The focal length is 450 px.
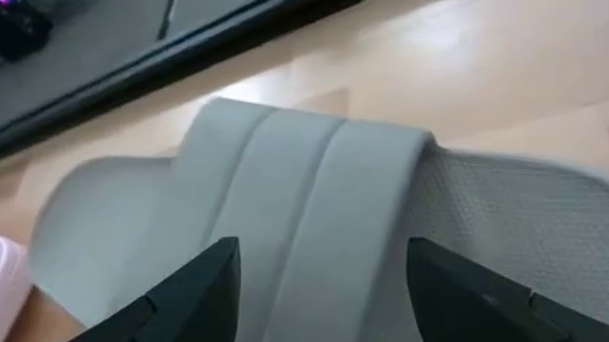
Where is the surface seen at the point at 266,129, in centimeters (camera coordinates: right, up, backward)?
(-1.1, 1.1, -12.2)

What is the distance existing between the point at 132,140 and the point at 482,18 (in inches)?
8.24

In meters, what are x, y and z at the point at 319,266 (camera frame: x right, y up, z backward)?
(0.003, -0.023, -0.106)

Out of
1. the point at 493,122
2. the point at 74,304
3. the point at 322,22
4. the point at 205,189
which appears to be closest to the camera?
the point at 205,189

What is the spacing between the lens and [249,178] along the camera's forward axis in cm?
11.8

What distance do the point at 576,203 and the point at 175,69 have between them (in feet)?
0.795

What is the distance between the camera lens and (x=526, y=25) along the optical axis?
171 millimetres

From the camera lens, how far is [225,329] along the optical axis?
0.279 ft

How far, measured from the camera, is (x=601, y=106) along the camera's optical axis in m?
0.143

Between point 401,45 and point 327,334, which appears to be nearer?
point 327,334

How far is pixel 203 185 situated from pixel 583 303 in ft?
0.322

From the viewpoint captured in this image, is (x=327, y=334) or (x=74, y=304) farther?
(x=74, y=304)

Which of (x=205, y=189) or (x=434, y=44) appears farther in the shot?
(x=434, y=44)

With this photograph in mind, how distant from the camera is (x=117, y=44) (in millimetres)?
2444

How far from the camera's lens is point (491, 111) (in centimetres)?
16.2

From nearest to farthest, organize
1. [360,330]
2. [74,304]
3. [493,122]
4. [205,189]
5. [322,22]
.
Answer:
[360,330] → [205,189] → [493,122] → [74,304] → [322,22]

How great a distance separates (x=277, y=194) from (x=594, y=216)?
0.077 metres

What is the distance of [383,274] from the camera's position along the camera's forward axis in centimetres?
10.3

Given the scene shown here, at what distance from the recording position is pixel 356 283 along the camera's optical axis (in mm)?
102

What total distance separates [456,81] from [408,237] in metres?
0.086

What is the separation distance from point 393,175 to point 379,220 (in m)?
0.012

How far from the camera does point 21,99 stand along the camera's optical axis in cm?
283.1

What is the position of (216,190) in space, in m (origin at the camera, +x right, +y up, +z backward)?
(-0.024, -0.005, -0.121)
